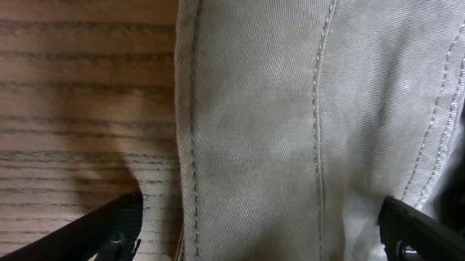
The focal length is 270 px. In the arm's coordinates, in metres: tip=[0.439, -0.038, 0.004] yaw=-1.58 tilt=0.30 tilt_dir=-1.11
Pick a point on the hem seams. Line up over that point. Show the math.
Hem seams: pixel (316, 114)
Going straight down, the gripper lands at: (260, 208)
Offset right in the image ≈ 0.020 m
Offset up in the image ≈ 0.034 m
Image right, in the arm's axes = (cos(yaw), sin(yaw)) = (cos(-1.58), sin(-1.58)) = (-0.009, -1.000)
Image up, in the arm's axes = (-sin(yaw), cos(yaw)) = (1.000, -0.009)
Move = offset right × image right + offset up × image up = 0.020 × (-0.009, -1.000) + 0.034 × (1.000, -0.009) = (0.034, -0.020) m
New position = tip + move = (0.439, -0.038) + (0.034, -0.020) = (0.473, -0.058) m
Length of the move = √(0.034² + (-0.020)²) = 0.039 m
Lined up before the move (within 0.02 m)? 0.039 ≥ 0.02, so no
